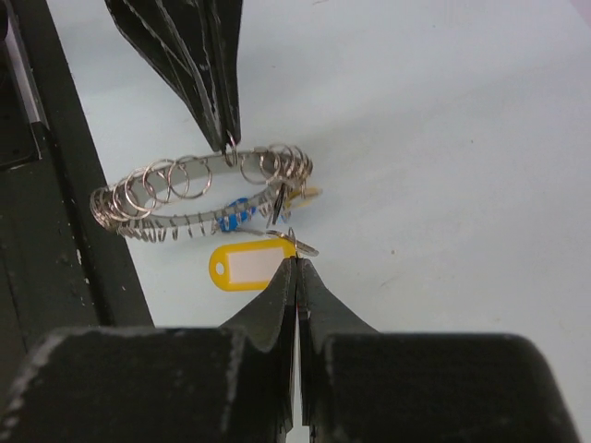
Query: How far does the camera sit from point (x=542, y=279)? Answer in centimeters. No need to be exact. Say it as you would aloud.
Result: Forty-one centimetres.
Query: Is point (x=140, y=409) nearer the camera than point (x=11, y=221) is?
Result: Yes.
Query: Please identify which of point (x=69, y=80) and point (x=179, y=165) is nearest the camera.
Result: Point (x=179, y=165).
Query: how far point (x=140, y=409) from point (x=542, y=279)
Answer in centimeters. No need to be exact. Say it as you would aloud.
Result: Forty-eight centimetres.
